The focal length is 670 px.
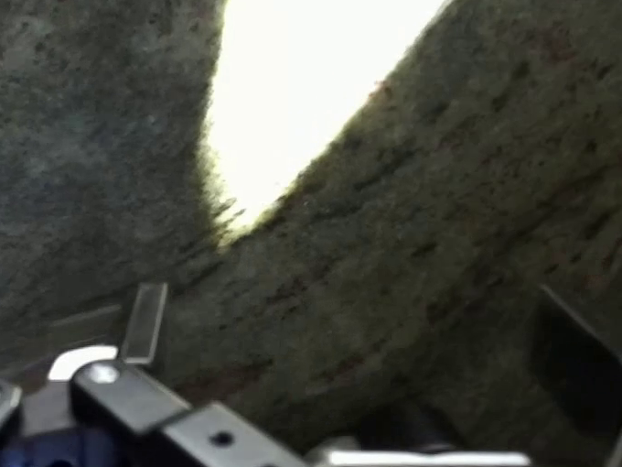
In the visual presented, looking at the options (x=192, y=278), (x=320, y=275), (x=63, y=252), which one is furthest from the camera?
(x=320, y=275)

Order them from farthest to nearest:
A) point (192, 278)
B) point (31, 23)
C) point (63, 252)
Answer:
point (192, 278)
point (63, 252)
point (31, 23)

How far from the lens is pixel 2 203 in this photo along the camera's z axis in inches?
11.65

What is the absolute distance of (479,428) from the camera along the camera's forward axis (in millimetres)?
434

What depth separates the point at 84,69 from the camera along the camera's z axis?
0.290 metres

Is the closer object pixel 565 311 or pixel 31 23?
pixel 565 311

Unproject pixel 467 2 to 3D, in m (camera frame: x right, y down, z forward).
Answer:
(0.075, -0.112, 0.341)

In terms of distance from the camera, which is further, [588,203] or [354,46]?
[588,203]

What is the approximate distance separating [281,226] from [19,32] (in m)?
0.154

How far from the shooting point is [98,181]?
1.008ft

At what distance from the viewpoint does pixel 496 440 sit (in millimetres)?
443

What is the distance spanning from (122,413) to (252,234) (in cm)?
24.3

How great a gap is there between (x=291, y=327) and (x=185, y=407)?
0.871ft

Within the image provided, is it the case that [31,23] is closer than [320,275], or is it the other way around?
[31,23]

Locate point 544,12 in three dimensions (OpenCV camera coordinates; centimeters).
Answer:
(11.5, -11.0, 35.6)

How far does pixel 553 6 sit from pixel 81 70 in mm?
235

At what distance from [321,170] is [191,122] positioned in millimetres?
71

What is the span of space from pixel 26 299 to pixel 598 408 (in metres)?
0.261

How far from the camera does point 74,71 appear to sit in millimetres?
289

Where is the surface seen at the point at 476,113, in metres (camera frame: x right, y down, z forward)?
(0.084, -0.062, 0.362)

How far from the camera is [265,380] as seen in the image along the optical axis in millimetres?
371

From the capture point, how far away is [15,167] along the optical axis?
0.962 feet

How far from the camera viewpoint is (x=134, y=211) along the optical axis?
1.043ft
